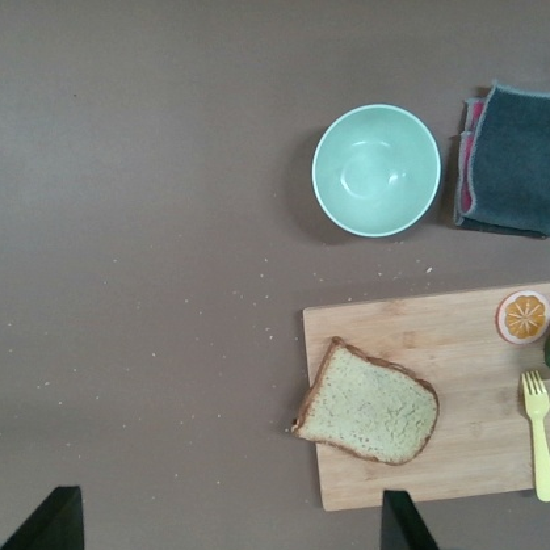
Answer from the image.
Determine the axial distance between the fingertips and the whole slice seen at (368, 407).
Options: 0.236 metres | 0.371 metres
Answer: 0.371 metres
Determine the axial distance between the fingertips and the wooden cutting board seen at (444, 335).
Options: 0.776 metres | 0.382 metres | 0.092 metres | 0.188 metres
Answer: 0.382 metres
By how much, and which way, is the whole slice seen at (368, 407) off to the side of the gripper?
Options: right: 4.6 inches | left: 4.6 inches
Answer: right: 4.6 inches
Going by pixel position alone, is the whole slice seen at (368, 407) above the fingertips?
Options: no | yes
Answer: yes
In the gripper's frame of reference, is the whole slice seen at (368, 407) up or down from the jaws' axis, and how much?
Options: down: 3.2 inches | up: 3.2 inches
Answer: down: 3.2 inches
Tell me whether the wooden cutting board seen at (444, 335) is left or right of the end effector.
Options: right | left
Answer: right
